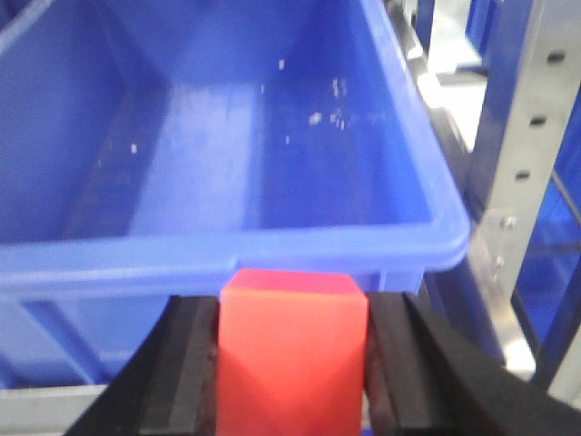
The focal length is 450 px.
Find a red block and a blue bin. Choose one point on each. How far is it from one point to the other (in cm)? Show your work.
Red block: pixel (293, 331), depth ≈ 9.6 cm
Blue bin: pixel (192, 141), depth ≈ 56.7 cm
Gap across the image ≈ 16.2 cm
Depth gap = 56.7 - 9.6 = 47.1 cm
Straight-line distance = √(gap across the image² + depth gap²) = √(16.2² + 47.1²) = 49.8 cm
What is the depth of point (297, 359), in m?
0.096
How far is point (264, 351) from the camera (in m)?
0.096
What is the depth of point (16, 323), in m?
0.282
